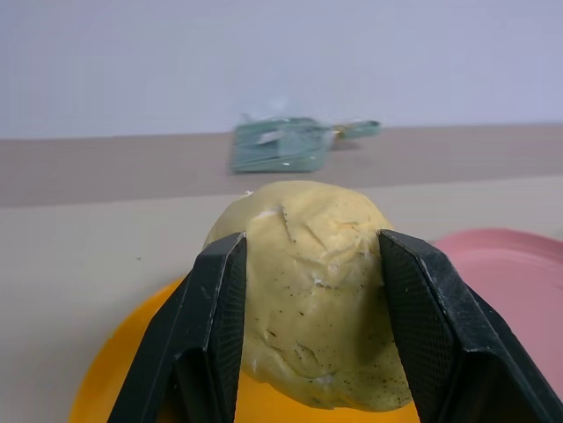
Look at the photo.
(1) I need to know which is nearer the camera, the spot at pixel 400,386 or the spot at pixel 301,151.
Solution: The nearer one is the spot at pixel 400,386.
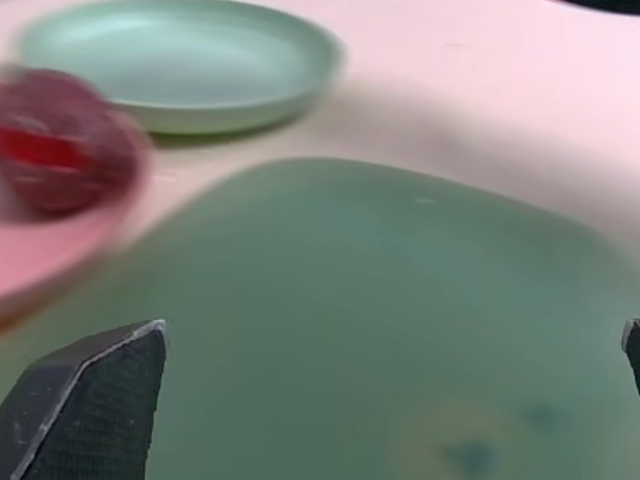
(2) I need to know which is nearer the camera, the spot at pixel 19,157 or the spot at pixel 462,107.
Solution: The nearer one is the spot at pixel 19,157.
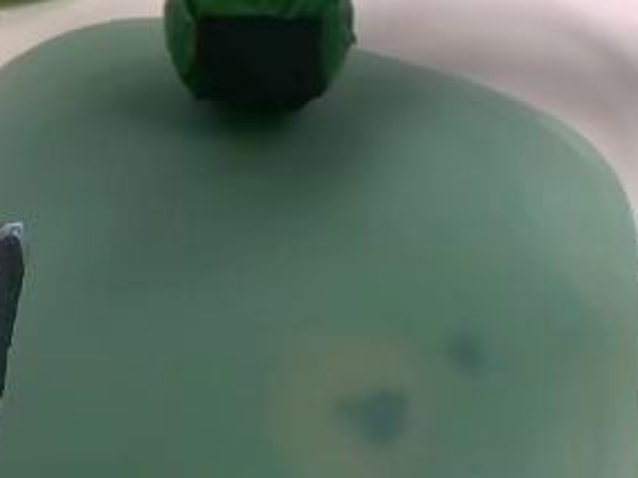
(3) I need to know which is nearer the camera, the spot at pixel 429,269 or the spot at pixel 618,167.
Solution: The nearer one is the spot at pixel 429,269.
